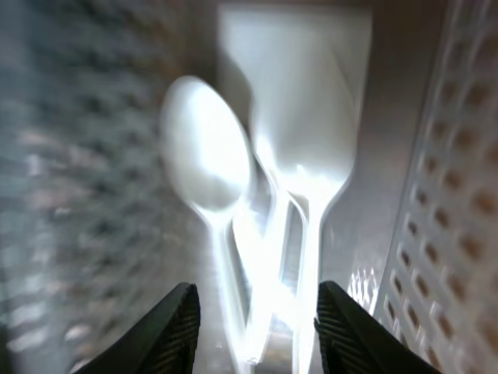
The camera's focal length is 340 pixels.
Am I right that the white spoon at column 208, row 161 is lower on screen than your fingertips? No.
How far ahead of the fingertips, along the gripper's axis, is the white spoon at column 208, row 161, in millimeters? 74 millimeters along the approach axis.
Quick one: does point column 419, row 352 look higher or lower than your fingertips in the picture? In the picture, point column 419, row 352 appears lower than the fingertips.
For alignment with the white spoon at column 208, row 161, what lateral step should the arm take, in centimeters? Maybe 2.1 centimeters left.
